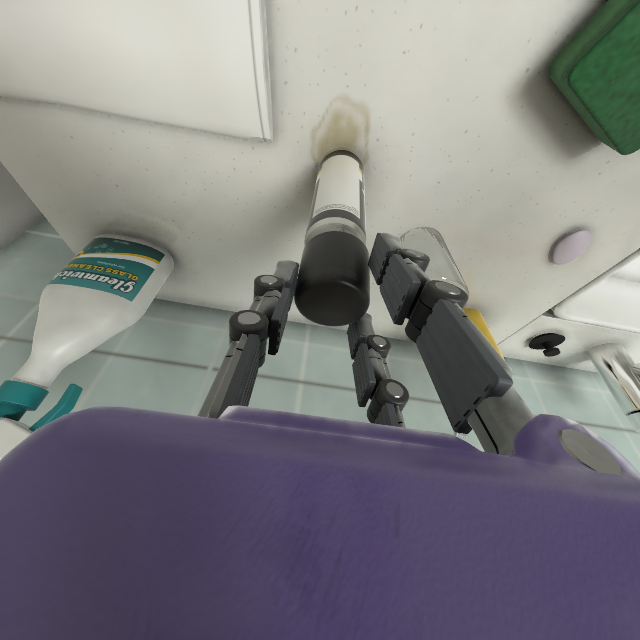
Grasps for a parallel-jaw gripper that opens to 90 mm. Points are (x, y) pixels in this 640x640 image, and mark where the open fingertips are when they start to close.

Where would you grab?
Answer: [[541, 252], [598, 239]]

